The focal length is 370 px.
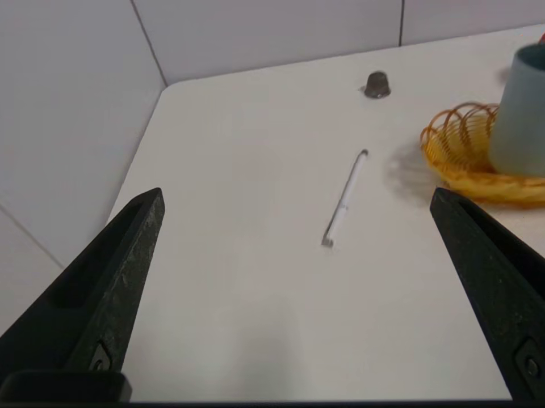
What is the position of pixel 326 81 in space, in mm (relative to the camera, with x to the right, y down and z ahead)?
(81, -183, 548)

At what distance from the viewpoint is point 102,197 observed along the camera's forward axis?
0.428 m

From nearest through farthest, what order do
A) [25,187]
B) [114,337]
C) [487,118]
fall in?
[114,337], [25,187], [487,118]

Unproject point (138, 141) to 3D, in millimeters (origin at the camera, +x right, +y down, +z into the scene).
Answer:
(-195, -91, 531)

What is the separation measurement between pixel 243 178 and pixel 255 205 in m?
0.050

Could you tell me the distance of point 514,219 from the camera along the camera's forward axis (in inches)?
12.91

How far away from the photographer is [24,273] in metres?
0.299

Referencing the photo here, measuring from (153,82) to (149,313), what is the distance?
1.338 feet

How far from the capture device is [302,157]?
44.0 cm

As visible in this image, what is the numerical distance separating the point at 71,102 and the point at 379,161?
0.340 m

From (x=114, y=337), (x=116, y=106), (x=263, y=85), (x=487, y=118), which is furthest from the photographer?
(x=263, y=85)

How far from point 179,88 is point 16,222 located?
387mm

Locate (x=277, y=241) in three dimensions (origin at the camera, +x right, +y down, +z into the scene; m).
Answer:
(0.005, 0.037, 0.360)

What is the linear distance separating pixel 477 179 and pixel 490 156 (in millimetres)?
39

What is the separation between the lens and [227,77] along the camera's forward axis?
0.609 meters

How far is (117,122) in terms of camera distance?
1.569ft

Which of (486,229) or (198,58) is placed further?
(198,58)

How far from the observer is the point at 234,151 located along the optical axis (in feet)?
1.553

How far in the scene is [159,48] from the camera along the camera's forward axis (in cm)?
60.2

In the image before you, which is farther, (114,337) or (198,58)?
(198,58)

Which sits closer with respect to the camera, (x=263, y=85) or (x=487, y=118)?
(x=487, y=118)

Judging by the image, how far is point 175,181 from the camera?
451 mm

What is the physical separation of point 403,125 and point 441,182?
0.343ft
